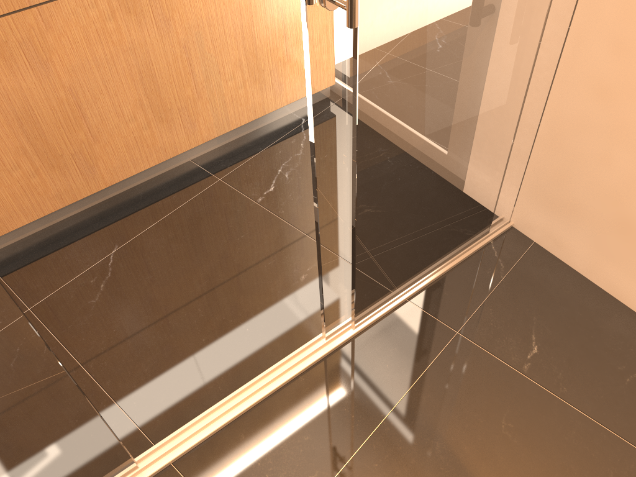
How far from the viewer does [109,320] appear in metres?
2.13

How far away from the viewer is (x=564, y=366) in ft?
6.29

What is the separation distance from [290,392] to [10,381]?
36.7 inches

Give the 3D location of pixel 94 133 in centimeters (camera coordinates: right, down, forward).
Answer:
(-94, -44, 231)

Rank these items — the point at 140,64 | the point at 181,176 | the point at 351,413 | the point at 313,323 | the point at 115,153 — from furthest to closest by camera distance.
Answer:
the point at 181,176
the point at 115,153
the point at 140,64
the point at 313,323
the point at 351,413

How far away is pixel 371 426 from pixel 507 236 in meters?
1.03

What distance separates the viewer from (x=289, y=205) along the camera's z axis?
2519 millimetres

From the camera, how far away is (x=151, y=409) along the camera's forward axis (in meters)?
1.87

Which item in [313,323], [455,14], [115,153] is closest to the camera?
[455,14]

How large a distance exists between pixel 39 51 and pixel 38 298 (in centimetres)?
95

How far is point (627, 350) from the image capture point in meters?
1.95

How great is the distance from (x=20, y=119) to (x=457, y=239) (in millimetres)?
1730

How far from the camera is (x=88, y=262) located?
2.34 metres

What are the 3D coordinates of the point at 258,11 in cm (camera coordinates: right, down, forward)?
(-27, -101, 245)

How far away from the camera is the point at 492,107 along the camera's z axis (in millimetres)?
1714

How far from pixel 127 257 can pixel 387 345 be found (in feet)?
3.82

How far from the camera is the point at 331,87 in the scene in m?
1.27

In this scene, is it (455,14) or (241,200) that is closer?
(455,14)

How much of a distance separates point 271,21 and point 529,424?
1977 mm

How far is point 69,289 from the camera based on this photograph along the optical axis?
2243 mm

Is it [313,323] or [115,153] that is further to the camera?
[115,153]

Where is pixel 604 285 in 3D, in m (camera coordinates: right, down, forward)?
(1.10, 0.18, 2.12)

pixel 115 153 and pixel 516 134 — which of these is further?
pixel 115 153
